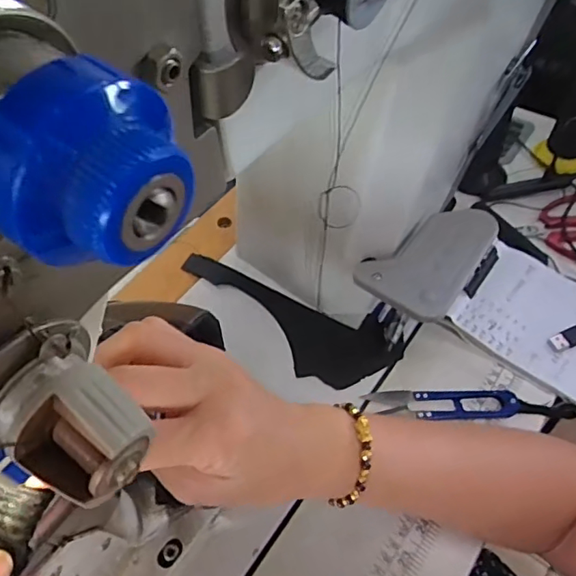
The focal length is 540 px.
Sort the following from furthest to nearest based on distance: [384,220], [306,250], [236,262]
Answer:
[236,262] → [306,250] → [384,220]

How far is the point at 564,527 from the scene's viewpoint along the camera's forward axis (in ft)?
1.10

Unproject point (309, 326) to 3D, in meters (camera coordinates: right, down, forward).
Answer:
(0.018, 0.033, 0.465)

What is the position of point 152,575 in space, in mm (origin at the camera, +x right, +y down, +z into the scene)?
(-89, 188, 352)

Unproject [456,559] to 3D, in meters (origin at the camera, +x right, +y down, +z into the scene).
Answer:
(0.112, 0.181, 0.359)

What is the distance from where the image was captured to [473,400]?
43.0 cm

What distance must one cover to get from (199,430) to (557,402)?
338 millimetres

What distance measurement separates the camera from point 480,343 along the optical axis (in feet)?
1.50

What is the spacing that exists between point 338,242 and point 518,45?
171 millimetres

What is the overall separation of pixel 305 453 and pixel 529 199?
41.6 centimetres

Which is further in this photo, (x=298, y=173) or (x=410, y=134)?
(x=298, y=173)

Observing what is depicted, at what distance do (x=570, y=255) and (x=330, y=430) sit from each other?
355 millimetres

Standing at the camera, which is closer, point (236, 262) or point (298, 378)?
point (298, 378)

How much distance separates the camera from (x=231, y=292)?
0.48 metres

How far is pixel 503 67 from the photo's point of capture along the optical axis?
0.35 meters

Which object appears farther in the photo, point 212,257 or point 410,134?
point 212,257

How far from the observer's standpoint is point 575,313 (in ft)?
1.51

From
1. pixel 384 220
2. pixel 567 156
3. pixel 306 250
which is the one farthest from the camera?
pixel 567 156

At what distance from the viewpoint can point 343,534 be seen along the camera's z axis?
36.8 centimetres

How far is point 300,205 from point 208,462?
0.724 feet

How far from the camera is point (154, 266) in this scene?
49.3 centimetres

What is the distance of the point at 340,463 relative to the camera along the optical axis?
27.1 cm

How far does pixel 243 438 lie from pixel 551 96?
0.57m
